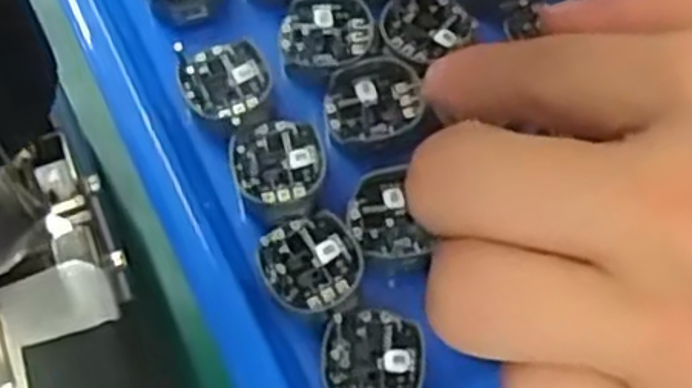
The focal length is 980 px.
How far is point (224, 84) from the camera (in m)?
0.273
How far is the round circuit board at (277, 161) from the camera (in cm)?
26.3
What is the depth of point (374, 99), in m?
0.270
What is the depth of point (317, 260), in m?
0.248
